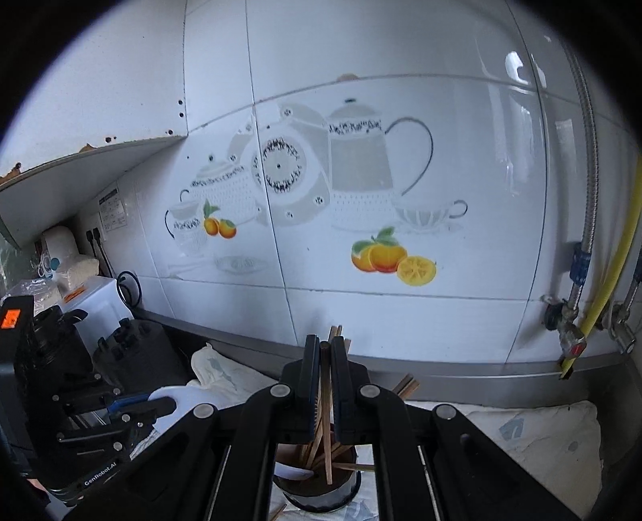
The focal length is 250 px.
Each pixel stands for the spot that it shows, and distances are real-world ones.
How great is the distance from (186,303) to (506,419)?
2.008 feet

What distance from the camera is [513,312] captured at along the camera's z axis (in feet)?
0.781

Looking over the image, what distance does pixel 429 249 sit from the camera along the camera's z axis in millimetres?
248

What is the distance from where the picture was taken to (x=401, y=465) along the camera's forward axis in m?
0.044

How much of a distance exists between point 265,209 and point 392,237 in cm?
15.7

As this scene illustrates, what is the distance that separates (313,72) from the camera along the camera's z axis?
0.648ft

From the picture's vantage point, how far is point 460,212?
0.717 ft

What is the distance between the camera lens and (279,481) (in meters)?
0.196

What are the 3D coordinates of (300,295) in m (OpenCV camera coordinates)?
(-0.030, 0.026, 0.335)

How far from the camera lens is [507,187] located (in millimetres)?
187

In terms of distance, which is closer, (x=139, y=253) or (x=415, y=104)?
(x=415, y=104)

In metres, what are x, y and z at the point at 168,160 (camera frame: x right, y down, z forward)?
(-0.248, -0.188, 0.308)

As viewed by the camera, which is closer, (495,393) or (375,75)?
(375,75)

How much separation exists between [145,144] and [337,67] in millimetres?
257

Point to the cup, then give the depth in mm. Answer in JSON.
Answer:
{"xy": [317, 481], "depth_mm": 195}

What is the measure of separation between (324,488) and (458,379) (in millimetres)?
220

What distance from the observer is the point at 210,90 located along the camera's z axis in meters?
0.236

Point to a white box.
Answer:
[96, 305]

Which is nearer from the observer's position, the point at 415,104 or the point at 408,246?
the point at 415,104
